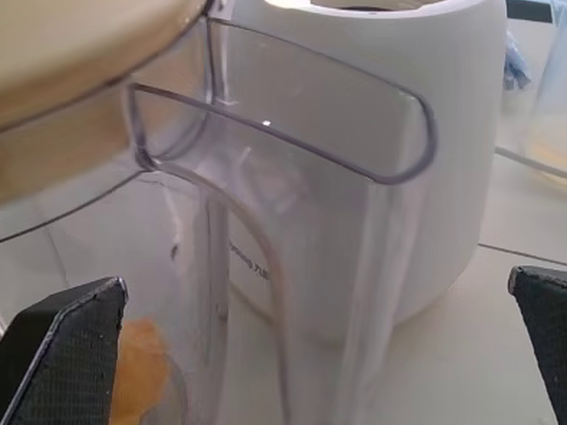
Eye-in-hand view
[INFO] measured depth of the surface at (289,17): 20.7 centimetres.
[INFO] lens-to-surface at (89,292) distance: 8.6 centimetres.
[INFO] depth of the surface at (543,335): 9.5 centimetres.
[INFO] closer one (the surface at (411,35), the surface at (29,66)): The surface at (29,66).
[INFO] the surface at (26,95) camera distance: 7.5 centimetres.
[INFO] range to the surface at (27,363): 6.5 centimetres.
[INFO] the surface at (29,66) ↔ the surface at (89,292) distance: 3.4 centimetres.
